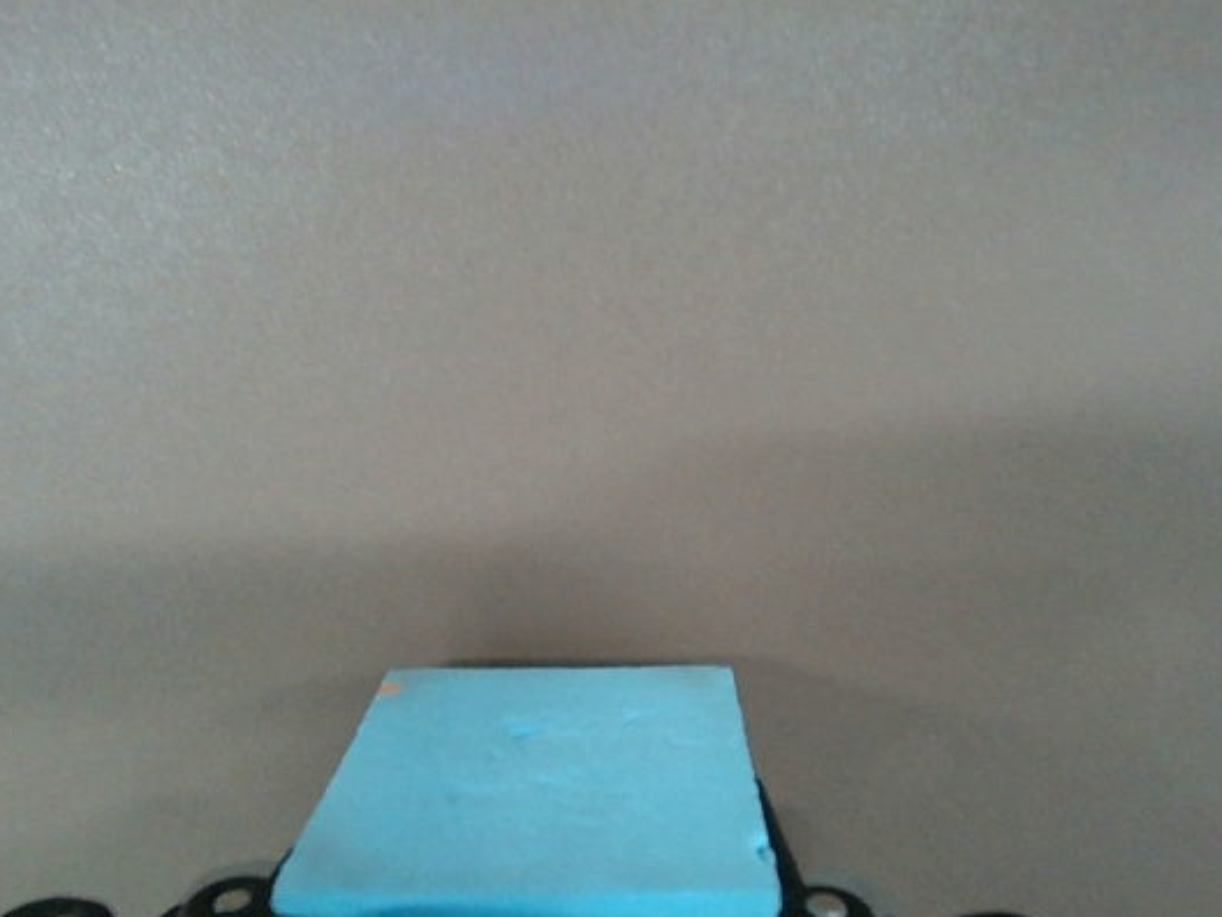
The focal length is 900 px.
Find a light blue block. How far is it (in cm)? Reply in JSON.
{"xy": [528, 864], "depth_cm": 10.8}
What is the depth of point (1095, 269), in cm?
15.2
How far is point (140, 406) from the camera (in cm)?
15.9
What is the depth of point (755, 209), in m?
0.151
